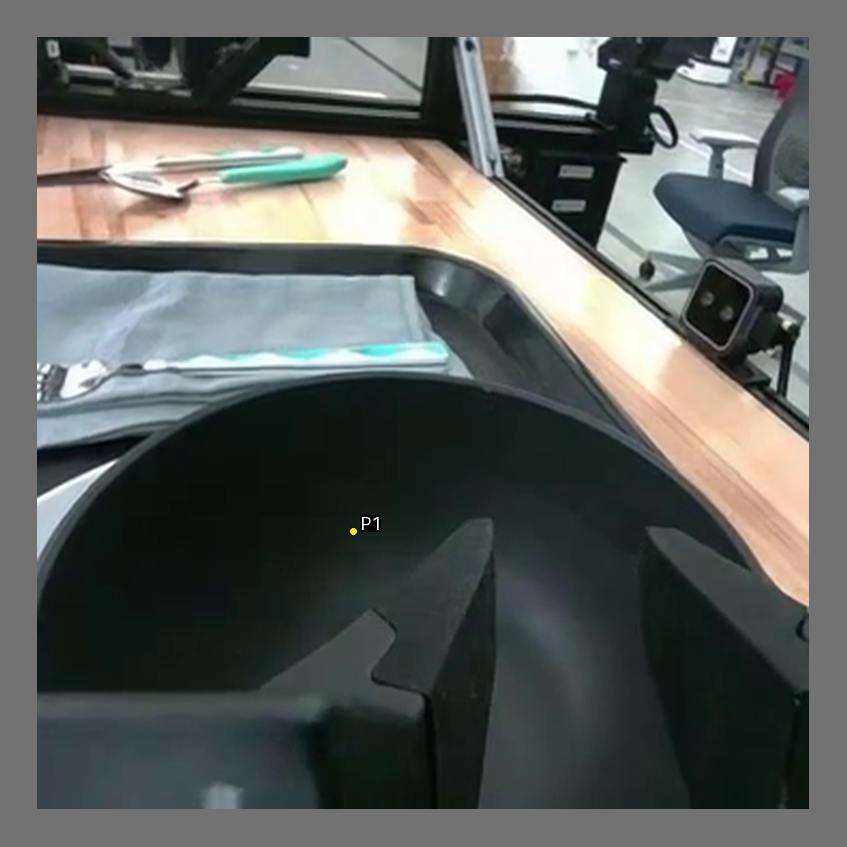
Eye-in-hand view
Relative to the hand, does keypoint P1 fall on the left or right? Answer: Left
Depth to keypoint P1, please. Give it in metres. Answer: 0.206 m
